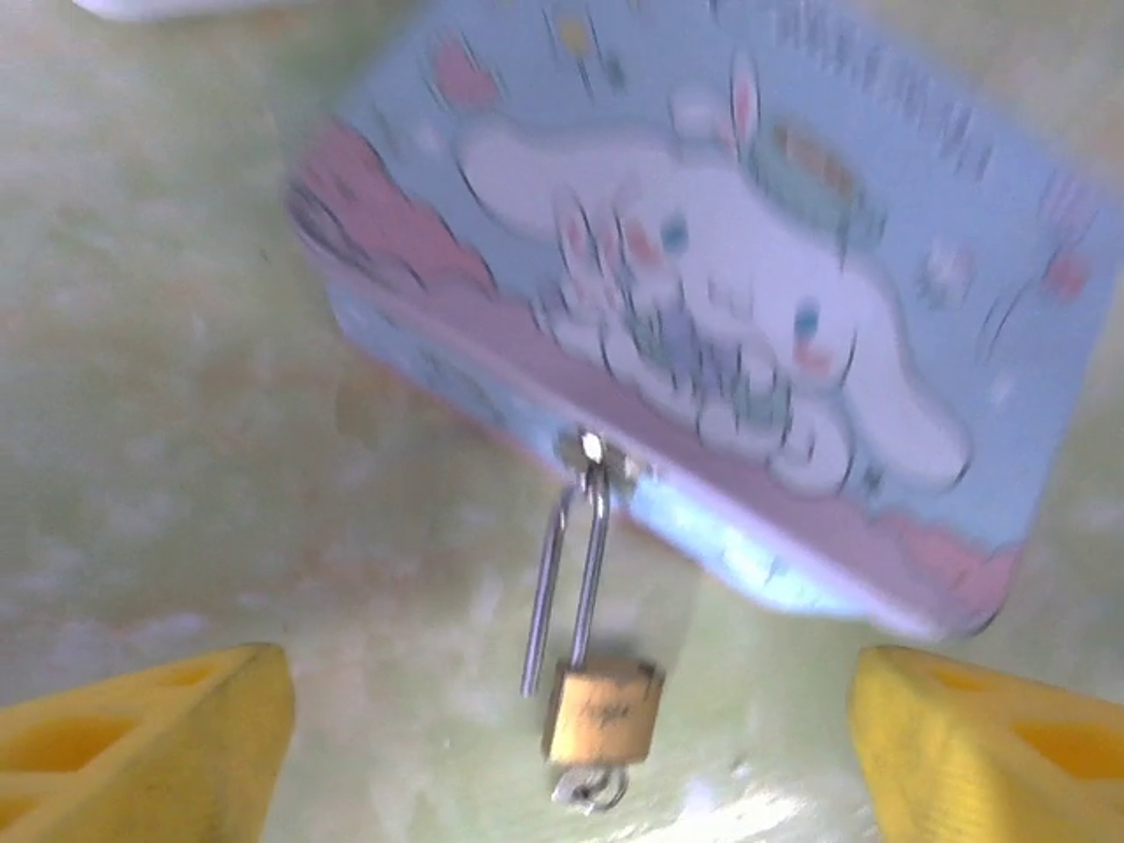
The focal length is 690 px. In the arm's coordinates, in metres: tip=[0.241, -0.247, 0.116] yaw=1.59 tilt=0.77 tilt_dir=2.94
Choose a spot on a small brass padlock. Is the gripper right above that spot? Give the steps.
Small brass padlock: pixel (603, 706)
Going straight down, the gripper lands at: (493, 609)
Offset right in the image ~ 0.029 m
Offset up in the image ~ -0.025 m
Image right, in the arm's axes = (cos(yaw), sin(yaw)) = (cos(1.59), sin(1.59)) = (-0.019, 1.000)
Image up, in the arm's axes = (-sin(yaw), cos(yaw)) = (-1.000, -0.019)
Move = offset right * image right + offset up * image up = 0.029 * (-0.019, 1.000) + (-0.025) * (-1.000, -0.019) = (0.024, 0.029) m
Target = tip + move = (0.241, -0.247) + (0.024, 0.029) = (0.265, -0.218) m
Length of the move = sqrt(0.024**2 + 0.029**2) = 0.038 m
Lined up (within 0.02 m)? 0.038 >= 0.02, so no
